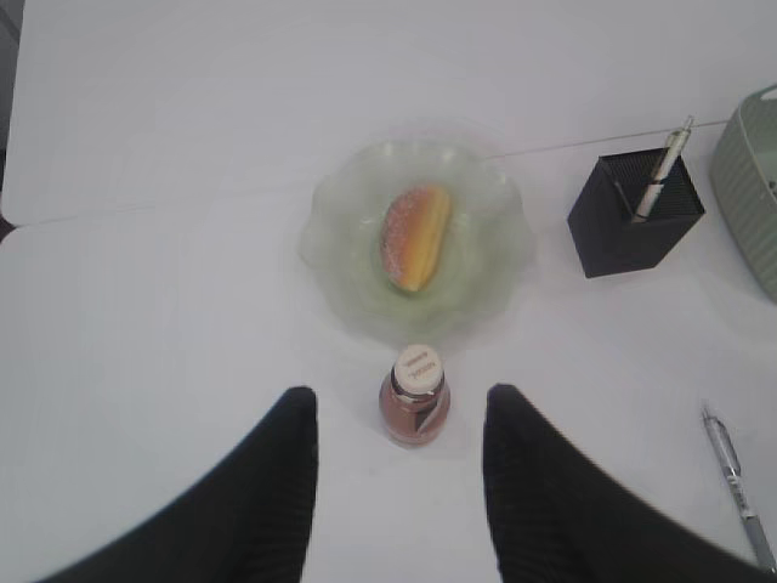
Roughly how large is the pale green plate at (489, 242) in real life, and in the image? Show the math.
Real span ~ 21.3 cm
Edges: (325, 293), (512, 183)
Span in the image = sqrt((512 - 325)**2 + (293 - 183)**2) = 217 px
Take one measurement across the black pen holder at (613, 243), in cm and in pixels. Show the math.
Real span ~ 12.6 cm
Edges: (568, 221), (700, 200)
Span in the image = sqrt((700 - 568)**2 + (221 - 200)**2) = 134 px
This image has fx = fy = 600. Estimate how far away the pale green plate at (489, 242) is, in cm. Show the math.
Depth = focal length * real span / span in the image = 600 * 21.3 / 217 = 58.9 cm
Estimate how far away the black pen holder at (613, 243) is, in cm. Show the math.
Depth = focal length * real span / span in the image = 600 * 12.6 / 134 = 56.4 cm
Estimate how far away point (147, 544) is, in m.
0.07
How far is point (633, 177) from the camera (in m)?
0.53
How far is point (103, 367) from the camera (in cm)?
56.4
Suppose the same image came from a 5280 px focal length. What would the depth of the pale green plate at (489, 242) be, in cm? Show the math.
Depth = focal length * real span / span in the image = 5280 * 21.3 / 217 = 518.3 cm
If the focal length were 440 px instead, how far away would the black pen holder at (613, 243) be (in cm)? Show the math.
Depth = focal length * real span / span in the image = 440 * 12.6 / 134 = 41.4 cm
